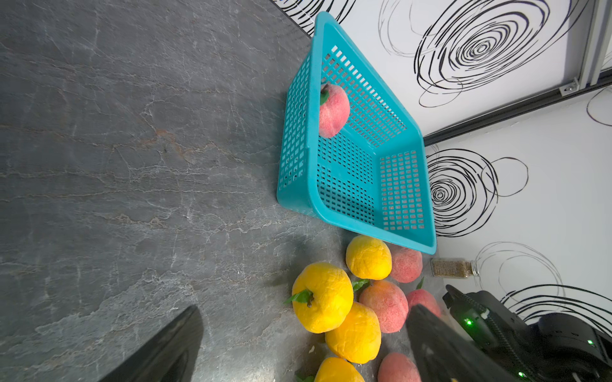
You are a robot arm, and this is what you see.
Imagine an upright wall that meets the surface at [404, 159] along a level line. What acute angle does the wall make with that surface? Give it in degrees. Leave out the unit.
15

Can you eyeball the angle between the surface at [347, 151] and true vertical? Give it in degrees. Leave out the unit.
90

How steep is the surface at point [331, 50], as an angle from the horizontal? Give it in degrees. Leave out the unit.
78

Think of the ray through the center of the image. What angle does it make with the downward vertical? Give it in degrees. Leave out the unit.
46

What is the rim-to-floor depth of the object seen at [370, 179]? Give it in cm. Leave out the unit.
10

